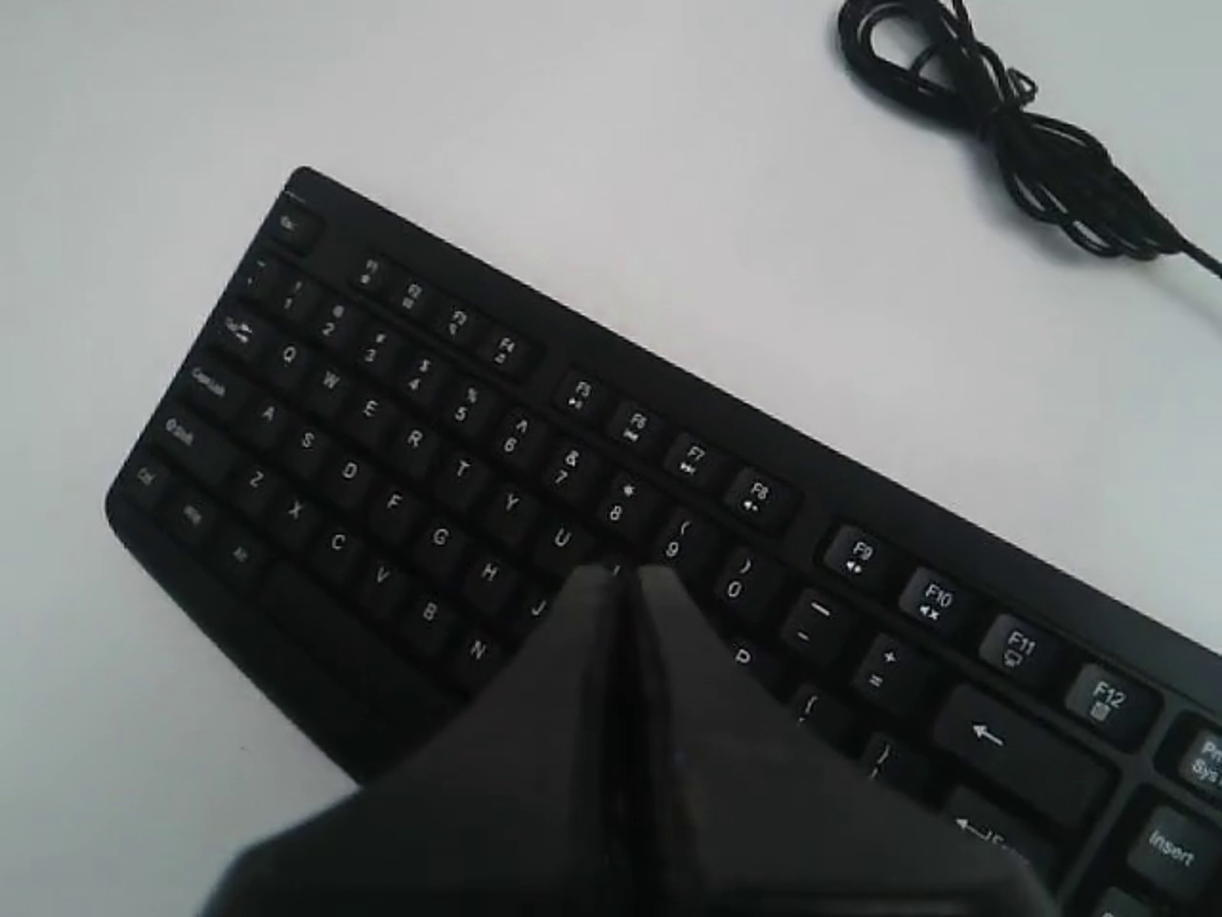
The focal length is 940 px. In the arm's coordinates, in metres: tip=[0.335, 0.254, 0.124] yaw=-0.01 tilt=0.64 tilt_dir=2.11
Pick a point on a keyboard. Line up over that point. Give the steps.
Keyboard: at (392, 440)
Where the gripper would land: (783, 644)
Offset right in the picture: about -0.118 m
Offset up in the picture: about 0.055 m
Picture right, in the arm's axes = (cos(yaw), sin(yaw)) = (cos(-0.01), sin(-0.01)) = (1.000, -0.010)
Picture up, in the arm's axes = (-sin(yaw), cos(yaw)) = (0.010, 1.000)
Move = offset right * picture right + offset up * picture up = -0.118 * (1.000, -0.010) + 0.055 * (0.010, 1.000) = (-0.117, 0.056) m
Goal = tip + move = (0.335, 0.254) + (-0.117, 0.056) = (0.218, 0.310) m
Length of the move = sqrt((-0.117)^2 + 0.056^2) = 0.130 m
Lined up before moving (within 0.02 m)? 0.130 >= 0.02, so no
